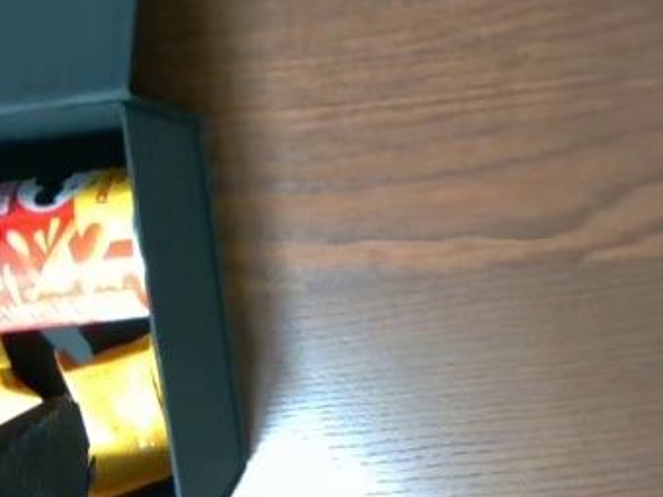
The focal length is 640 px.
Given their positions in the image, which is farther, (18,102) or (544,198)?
(544,198)

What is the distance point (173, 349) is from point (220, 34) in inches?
6.18

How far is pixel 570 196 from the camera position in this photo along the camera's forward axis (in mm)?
300

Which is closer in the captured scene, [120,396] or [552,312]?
[120,396]

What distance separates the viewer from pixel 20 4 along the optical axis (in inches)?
9.78

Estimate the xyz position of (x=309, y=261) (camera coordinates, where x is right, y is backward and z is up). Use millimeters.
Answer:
(-10, -317, -6)

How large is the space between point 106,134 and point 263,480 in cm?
18.8

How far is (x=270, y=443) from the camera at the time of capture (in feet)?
1.078

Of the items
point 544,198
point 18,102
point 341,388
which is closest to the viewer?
point 18,102

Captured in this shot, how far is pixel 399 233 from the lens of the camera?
1.019 ft

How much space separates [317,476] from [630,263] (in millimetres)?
189

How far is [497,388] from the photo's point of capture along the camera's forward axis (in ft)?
1.029

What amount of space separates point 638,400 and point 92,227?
0.262 metres

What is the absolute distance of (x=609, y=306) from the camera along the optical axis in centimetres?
30.4

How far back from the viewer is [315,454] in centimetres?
32.7

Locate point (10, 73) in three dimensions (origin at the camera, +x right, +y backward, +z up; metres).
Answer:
(-0.116, -0.237, 0.064)

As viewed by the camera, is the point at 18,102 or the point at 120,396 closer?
the point at 18,102

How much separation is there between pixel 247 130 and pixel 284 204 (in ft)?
0.133

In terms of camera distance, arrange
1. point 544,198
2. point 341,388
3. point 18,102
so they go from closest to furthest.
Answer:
point 18,102 < point 544,198 < point 341,388

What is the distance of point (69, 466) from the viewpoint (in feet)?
0.316

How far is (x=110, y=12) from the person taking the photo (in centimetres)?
23.9

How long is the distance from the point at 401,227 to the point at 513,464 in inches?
5.17

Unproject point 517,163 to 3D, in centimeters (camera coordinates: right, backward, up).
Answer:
(9.1, -30.1, 4.1)
